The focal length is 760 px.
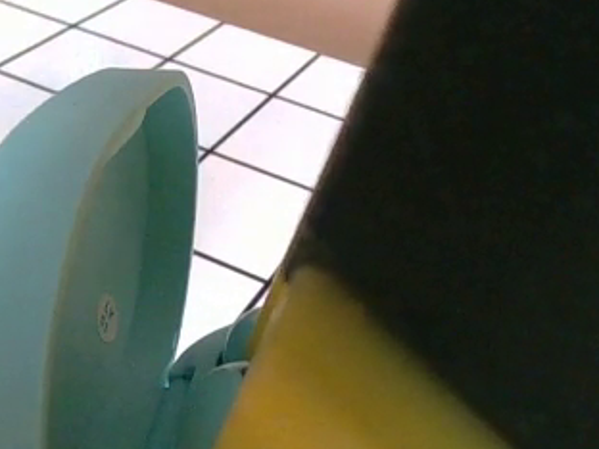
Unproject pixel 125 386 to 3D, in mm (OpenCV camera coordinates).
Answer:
(-19, 18, 84)

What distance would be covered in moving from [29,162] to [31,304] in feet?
0.04

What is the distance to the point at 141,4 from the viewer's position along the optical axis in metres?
0.73

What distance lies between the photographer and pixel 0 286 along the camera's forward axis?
5.0 centimetres

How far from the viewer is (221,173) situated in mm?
533

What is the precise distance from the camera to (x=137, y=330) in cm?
9.1

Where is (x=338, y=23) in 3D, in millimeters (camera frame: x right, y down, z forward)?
(38, -192, 739)

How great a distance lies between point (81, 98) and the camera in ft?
0.22

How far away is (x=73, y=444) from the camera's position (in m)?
0.07

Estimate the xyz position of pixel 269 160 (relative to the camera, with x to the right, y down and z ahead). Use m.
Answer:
(-0.021, -0.046, 0.553)

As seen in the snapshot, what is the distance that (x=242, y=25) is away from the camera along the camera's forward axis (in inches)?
30.86

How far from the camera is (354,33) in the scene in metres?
0.74

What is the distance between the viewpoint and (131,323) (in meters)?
0.09

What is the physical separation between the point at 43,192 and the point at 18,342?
12 mm

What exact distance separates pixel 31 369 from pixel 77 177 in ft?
0.05
